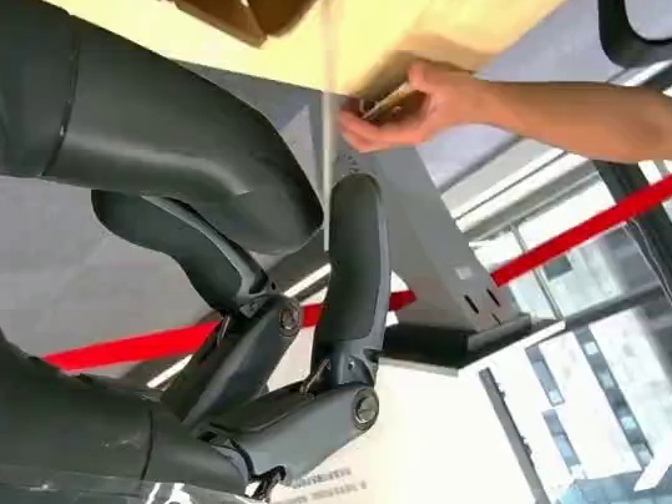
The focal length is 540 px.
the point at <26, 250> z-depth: 2.17m
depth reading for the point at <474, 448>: 3.44m
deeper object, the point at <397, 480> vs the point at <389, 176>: the point at <397, 480>
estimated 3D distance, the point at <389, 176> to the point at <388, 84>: 0.75m
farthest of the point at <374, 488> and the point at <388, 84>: the point at <374, 488>
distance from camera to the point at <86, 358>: 0.81m
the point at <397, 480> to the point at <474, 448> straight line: 0.60m
